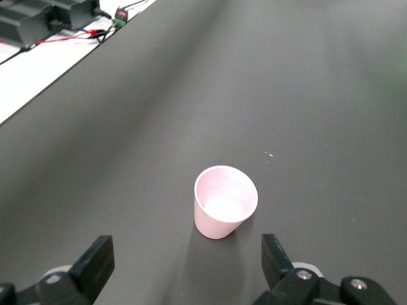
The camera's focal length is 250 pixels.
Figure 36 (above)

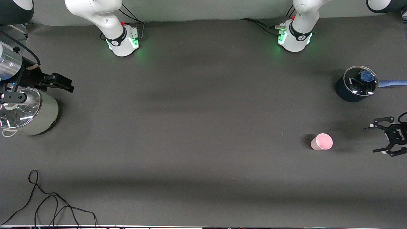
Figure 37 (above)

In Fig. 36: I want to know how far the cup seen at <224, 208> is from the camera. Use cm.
36.2 centimetres

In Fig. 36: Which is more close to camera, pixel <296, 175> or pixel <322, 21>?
pixel <296, 175>

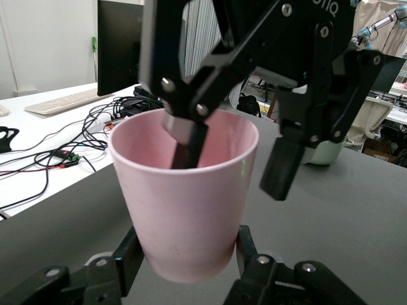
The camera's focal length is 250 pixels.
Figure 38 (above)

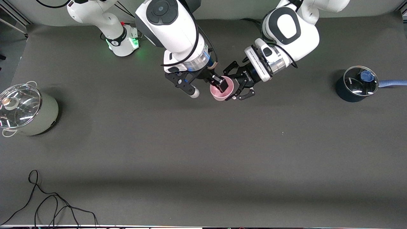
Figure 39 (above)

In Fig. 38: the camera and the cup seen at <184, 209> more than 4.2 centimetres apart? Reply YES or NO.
YES

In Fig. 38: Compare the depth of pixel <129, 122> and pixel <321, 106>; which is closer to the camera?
pixel <129, 122>

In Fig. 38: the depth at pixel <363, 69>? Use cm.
16.5 centimetres

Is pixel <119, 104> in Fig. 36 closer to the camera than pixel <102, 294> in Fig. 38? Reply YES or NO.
NO

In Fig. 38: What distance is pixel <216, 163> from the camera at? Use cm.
15.6 centimetres

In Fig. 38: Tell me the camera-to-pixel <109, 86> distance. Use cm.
93.9 centimetres

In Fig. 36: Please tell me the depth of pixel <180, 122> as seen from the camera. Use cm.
47.6 centimetres

